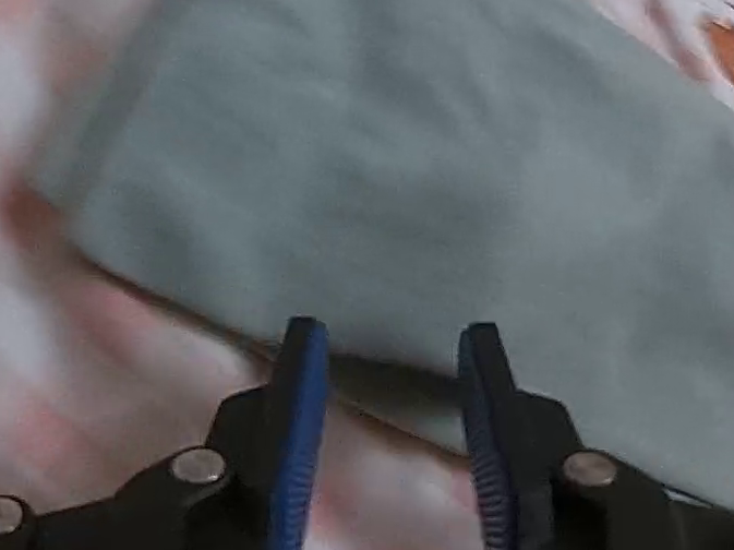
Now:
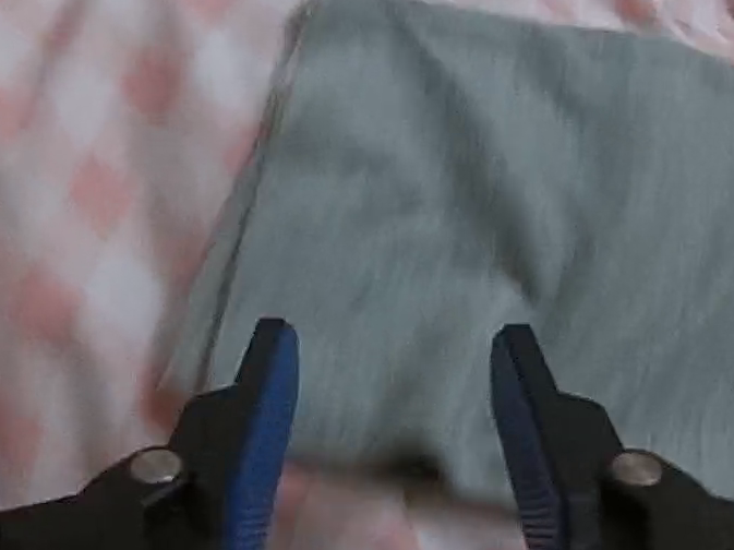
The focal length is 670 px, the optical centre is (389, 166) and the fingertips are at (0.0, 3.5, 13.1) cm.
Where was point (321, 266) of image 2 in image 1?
[221, 105]
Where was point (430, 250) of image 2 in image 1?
[329, 118]
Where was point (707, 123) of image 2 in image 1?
[610, 83]
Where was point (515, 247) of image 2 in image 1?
[410, 137]
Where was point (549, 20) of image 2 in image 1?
out of view
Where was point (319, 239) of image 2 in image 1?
[223, 78]
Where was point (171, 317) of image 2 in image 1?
[49, 119]
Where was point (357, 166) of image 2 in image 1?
[272, 19]
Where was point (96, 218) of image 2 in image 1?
out of view
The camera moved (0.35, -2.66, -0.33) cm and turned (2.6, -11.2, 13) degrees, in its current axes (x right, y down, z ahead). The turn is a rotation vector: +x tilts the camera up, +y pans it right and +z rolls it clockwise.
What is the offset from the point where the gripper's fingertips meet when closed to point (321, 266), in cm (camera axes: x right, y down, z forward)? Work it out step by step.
In image 1: (221, 105)
Lens distortion: small
Corrected for the turn = (221, 105) rotated by (-2.6, 11.2, -13) degrees = (349, 160)
Shift in y = 160 - 266 = -106 px
Pixels from centre = 160 - 166 = -6 px
Depth = (focal length * move down - pixels from centre * move ahead) / shift = (670 * (-2.66) - (-6) * (-0.33)) / (-106) = (-1782.2 - 1.98) / (-106) = -1784.18 / (-106) = 16.8 cm
Right of the camera = (x - centre x) * depth / focal length = (321 - 389) * 16.8 / 670 = -1.7 cm
Down from the camera = (y - centre y) * depth / focal length = (266 - 166) * 16.8 / 670 = 2.5 cm
Offset = (right, down, depth) - fingertips = (-1.7, 2.5, 16.8) - (0.0, 3.5, 13.1) = (-1.7, -1.0, 3.7) cm
Between the fingers? no
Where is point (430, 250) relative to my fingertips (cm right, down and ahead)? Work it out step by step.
In image 1: (329, 118)
Lens distortion: small
Corrected for the turn = (329, 118) rotated by (-2.6, 11.2, -13) degrees = (453, 148)
Shift in y = 148 - 250 = -102 px
Pixels from centre = 148 - 166 = -18 px
Depth = (focal length * move down - pixels from centre * move ahead) / shift = (670 * (-2.66) - (-18) * (-0.33)) / (-102) = (-1782.2 - 5.94) / (-102) = -1788.14 / (-102) = 17.5 cm
Right of the camera = (x - centre x) * depth / focal length = (430 - 389) * 17.5 / 670 = 1.1 cm
Down from the camera = (y - centre y) * depth / focal length = (250 - 166) * 17.5 / 670 = 2.2 cm
Offset = (right, down, depth) - fingertips = (1.1, 2.2, 17.5) - (0.0, 3.5, 13.1) = (1.1, -1.3, 4.4) cm
Between the fingers? no
